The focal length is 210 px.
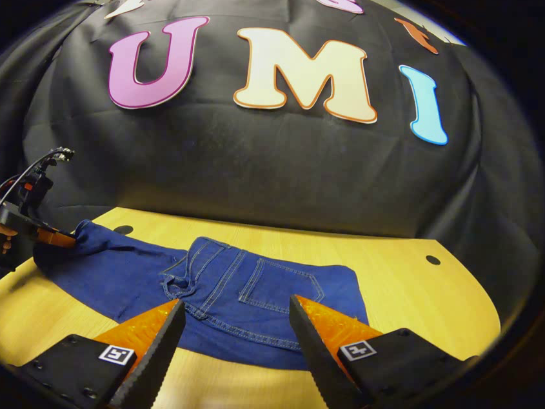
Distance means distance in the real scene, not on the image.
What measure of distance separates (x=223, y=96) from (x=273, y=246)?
416 mm

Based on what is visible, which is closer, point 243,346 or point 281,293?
point 243,346

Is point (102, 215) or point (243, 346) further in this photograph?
point (102, 215)

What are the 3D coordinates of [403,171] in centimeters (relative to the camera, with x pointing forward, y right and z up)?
(49.2, 37.7, 10.8)

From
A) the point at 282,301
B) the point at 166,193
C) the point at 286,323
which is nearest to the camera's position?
the point at 286,323

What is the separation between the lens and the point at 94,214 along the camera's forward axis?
533 mm

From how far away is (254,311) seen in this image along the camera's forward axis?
261 millimetres

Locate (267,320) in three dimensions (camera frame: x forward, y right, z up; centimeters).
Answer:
(24.6, 0.0, -18.4)

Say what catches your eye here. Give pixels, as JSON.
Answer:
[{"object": "pale yellow wooden table", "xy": [426, 298]}]

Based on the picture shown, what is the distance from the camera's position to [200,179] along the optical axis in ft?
1.637

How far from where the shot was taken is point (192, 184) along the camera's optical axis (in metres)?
0.506

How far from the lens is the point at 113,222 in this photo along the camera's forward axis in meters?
0.462

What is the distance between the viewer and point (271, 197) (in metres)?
0.526

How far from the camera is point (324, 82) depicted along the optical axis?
0.408 metres

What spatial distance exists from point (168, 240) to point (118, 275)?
16.9 centimetres

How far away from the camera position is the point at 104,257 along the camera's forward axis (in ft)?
1.027

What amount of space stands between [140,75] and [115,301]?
0.588 metres

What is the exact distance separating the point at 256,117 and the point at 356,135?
248 mm
